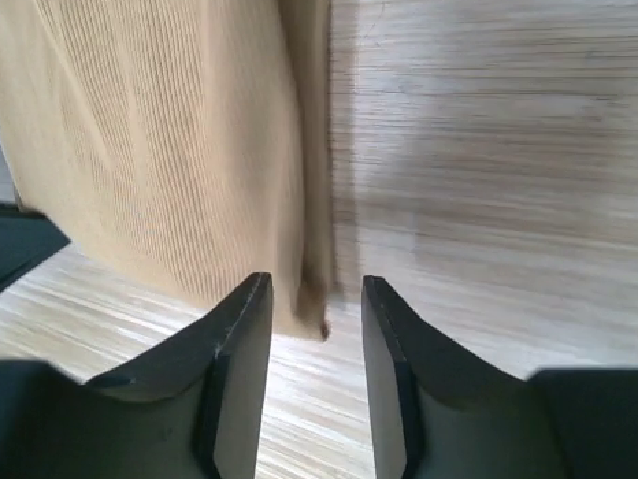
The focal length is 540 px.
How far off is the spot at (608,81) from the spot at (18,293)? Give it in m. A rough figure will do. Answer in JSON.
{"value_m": 0.33}

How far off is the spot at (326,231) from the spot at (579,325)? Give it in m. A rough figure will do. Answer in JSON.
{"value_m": 0.08}

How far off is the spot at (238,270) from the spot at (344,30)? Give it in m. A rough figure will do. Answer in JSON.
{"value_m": 0.09}

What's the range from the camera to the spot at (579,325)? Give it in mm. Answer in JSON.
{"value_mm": 139}

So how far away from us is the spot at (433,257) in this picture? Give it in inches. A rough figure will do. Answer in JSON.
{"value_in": 6}

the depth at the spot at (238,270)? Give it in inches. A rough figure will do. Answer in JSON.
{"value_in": 7}

